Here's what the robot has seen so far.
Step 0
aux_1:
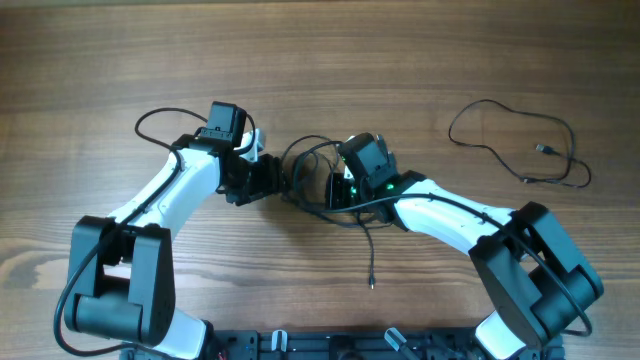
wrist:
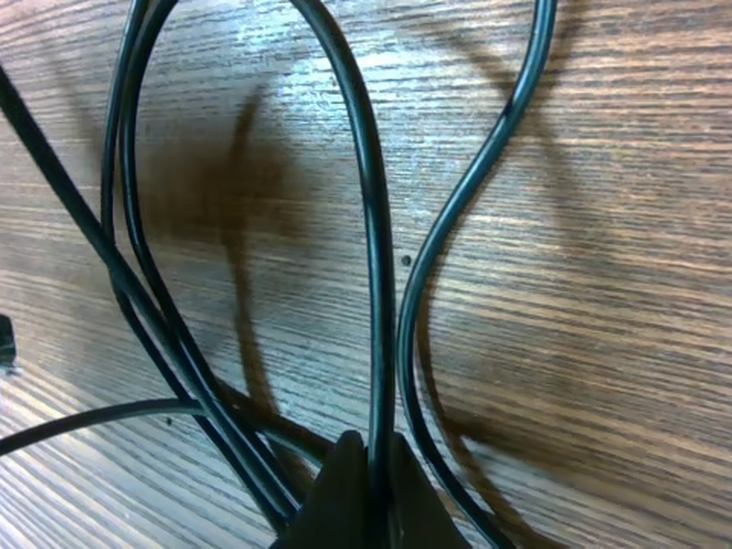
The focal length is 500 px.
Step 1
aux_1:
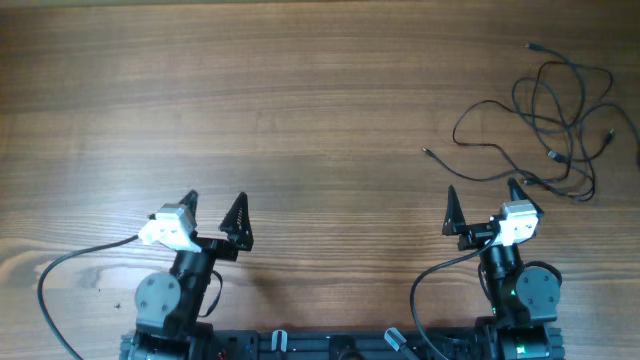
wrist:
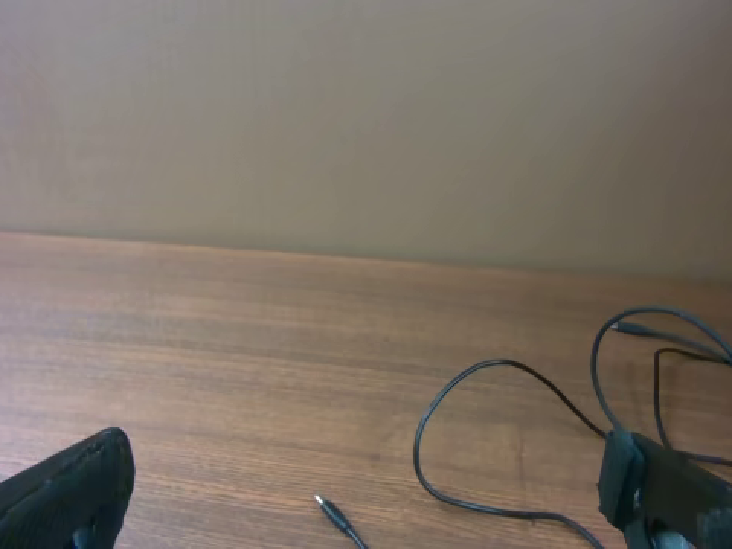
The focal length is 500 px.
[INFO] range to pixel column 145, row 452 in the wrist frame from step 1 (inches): 13.3
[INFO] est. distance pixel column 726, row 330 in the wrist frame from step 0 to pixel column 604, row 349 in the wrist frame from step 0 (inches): 0.7
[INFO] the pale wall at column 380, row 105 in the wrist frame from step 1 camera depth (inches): 22.4
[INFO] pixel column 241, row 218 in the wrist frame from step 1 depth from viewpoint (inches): 25.8
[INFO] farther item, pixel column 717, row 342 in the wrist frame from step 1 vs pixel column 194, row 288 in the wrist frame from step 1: pixel column 194, row 288 in the wrist frame from step 1
